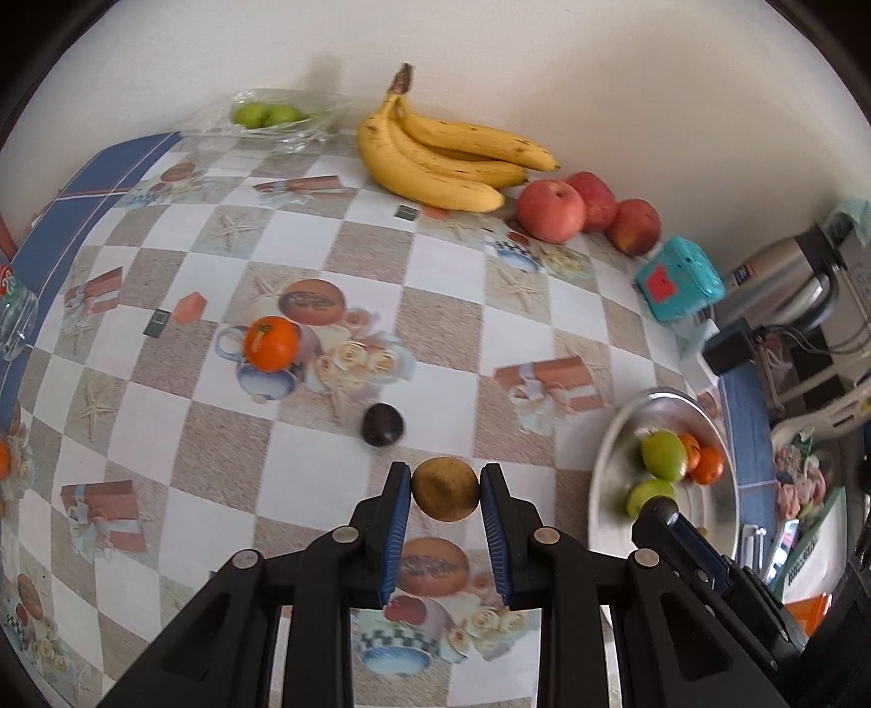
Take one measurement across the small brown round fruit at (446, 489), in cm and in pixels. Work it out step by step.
Actual size ≈ 2.4 cm
Edge pixels: (446, 456), (446, 522)
Size in pixels = 522 - 456 = 66 px
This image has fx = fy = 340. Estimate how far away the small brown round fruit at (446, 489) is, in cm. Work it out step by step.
Depth = focal length · actual size / size in pixels = 340 · 2.4 / 66 = 12.4 cm
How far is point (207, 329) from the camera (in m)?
0.201
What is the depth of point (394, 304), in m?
0.246
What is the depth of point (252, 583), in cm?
5.6
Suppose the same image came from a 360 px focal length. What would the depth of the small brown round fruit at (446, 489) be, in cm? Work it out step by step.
Depth = focal length · actual size / size in pixels = 360 · 2.4 / 66 = 13.1 cm
